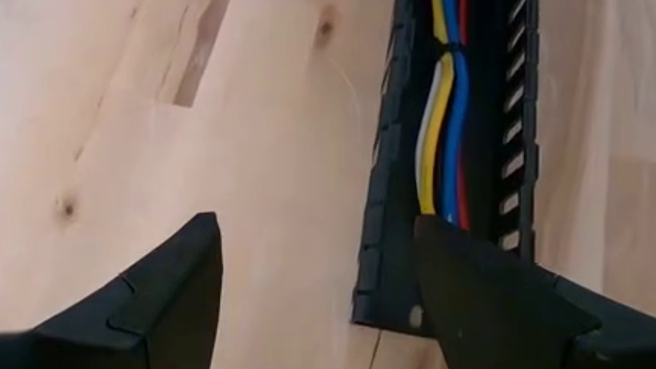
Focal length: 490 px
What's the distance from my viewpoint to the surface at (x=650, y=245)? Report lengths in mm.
205 millimetres
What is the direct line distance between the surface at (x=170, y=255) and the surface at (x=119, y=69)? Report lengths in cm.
18.0 centimetres
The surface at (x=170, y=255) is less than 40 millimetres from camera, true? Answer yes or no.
no
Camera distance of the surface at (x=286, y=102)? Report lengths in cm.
22.3 centimetres
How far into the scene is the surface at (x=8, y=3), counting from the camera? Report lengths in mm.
241 millimetres
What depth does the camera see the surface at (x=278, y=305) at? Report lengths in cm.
19.8 centimetres
